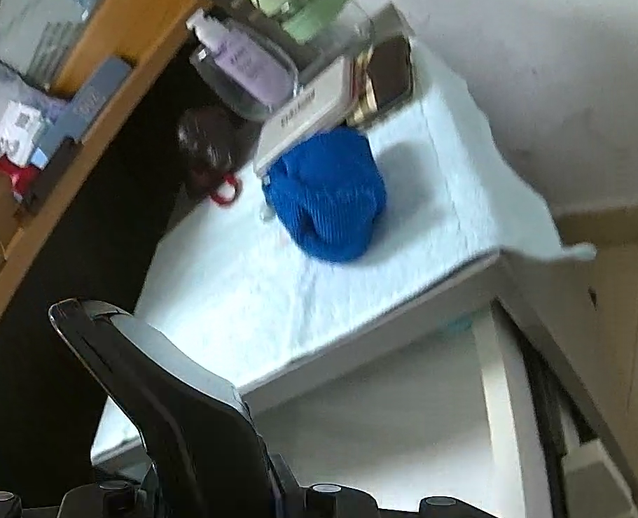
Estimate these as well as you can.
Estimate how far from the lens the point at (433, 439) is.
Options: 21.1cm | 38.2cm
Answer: 38.2cm
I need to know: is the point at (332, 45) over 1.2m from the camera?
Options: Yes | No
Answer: No
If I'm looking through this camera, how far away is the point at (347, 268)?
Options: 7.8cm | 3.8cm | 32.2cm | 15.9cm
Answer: 32.2cm
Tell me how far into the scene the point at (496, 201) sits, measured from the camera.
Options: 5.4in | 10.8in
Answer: 10.8in
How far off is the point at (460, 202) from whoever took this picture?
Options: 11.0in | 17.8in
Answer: 11.0in
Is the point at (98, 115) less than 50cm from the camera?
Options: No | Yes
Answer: No
